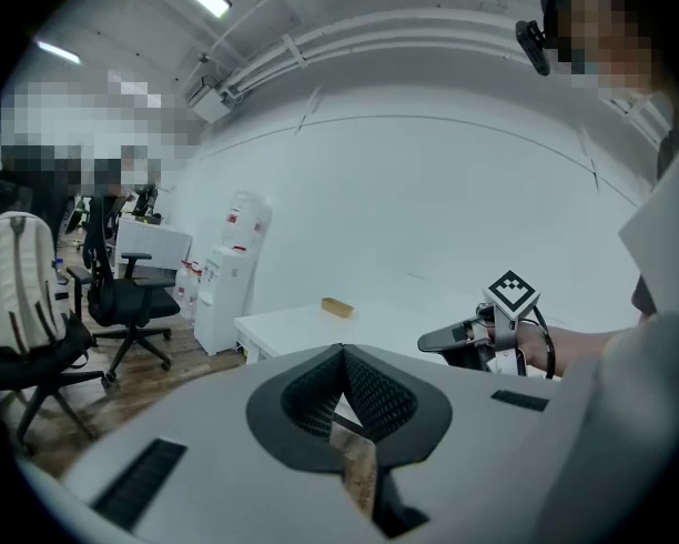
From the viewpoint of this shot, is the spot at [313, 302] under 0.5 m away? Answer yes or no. no
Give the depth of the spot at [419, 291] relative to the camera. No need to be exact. 0.84 m
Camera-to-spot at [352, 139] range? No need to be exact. 1.10 m
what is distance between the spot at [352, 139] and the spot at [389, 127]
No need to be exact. 0.31 m
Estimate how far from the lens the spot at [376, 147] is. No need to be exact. 1.01 m
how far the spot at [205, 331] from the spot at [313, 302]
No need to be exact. 0.98 m
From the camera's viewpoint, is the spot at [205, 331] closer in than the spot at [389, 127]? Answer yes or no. no
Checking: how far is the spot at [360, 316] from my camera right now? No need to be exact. 0.94 m
